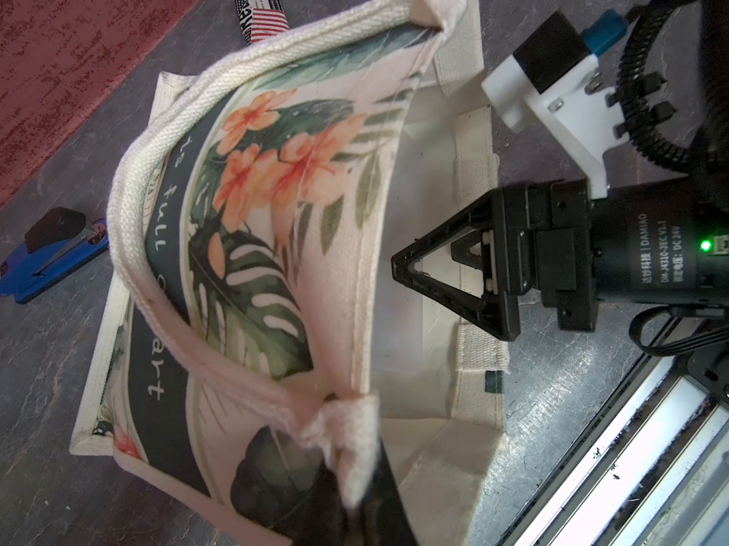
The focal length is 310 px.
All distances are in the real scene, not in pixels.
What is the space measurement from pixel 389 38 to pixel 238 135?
0.076 meters

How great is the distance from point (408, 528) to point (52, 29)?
623mm

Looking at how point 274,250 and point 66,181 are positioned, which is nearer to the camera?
point 274,250

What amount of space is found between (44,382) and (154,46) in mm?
471

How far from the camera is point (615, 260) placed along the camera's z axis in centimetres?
15.1

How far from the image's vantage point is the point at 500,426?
25.8 centimetres

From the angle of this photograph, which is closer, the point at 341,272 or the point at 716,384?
the point at 341,272

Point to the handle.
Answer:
(136, 261)

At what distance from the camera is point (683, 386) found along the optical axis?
27.4cm

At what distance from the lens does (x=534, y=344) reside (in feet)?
0.973

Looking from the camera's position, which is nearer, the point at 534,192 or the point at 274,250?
the point at 274,250

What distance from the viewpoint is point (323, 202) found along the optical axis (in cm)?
9.0

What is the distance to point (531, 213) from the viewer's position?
146mm

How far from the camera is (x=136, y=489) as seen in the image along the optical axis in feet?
1.029

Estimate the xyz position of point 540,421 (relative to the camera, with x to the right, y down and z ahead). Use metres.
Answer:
(0.157, 0.124, 0.282)

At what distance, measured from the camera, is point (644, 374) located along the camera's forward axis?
0.918 ft

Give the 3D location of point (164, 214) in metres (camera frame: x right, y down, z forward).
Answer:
(-0.108, -0.030, 0.161)

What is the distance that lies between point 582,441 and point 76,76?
2.439ft
